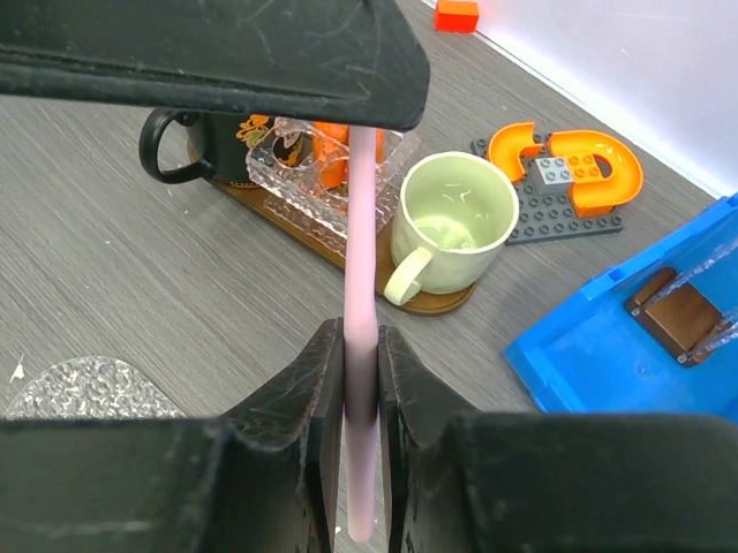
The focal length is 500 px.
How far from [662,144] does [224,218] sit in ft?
1.61

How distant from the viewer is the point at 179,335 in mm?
415

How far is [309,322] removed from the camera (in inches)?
17.00

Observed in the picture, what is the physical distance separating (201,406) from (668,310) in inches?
16.20

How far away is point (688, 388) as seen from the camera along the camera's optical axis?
434 mm

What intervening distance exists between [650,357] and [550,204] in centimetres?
17.1

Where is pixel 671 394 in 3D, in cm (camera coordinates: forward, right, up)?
(43.0, 26.4, -10.3)

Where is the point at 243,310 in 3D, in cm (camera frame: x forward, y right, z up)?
(43.0, -10.8, -2.9)

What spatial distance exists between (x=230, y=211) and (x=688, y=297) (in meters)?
0.43

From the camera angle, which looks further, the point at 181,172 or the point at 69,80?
the point at 181,172

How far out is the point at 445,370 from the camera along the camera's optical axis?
1.392 ft

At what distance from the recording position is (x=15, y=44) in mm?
62

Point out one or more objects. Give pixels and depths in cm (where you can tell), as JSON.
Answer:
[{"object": "clear rack", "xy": [302, 194]}, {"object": "brown tray", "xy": [451, 304], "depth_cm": 42.4}, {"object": "green cup", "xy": [452, 225], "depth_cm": 44.6}]

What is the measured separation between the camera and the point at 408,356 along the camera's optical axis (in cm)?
11.2

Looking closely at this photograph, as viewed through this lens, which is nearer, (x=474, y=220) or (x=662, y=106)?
(x=474, y=220)

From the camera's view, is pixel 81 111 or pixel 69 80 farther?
pixel 81 111

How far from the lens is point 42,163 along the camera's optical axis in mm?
477

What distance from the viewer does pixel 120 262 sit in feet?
1.44
